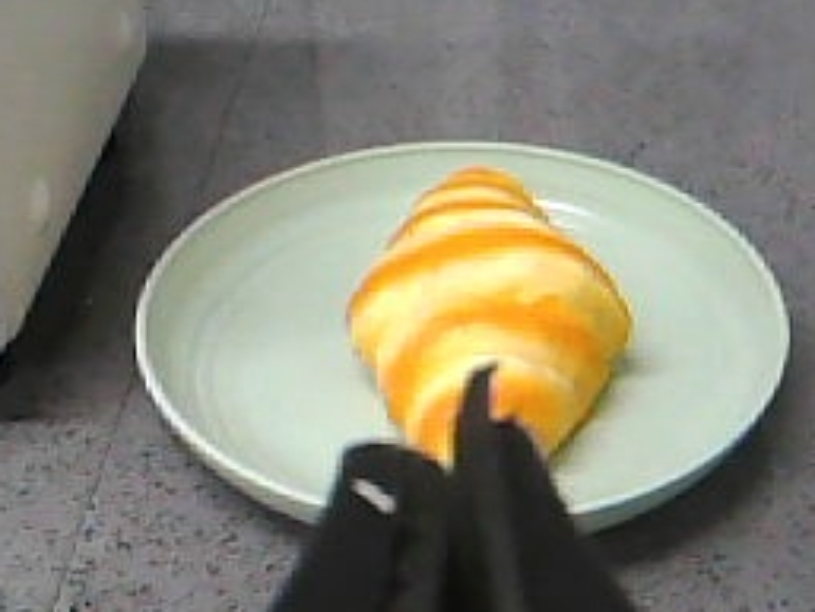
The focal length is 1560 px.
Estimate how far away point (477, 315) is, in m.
0.441
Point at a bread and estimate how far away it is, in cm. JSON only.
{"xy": [480, 283], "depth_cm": 44.7}
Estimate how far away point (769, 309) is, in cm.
47.2
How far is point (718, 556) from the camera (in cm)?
41.9
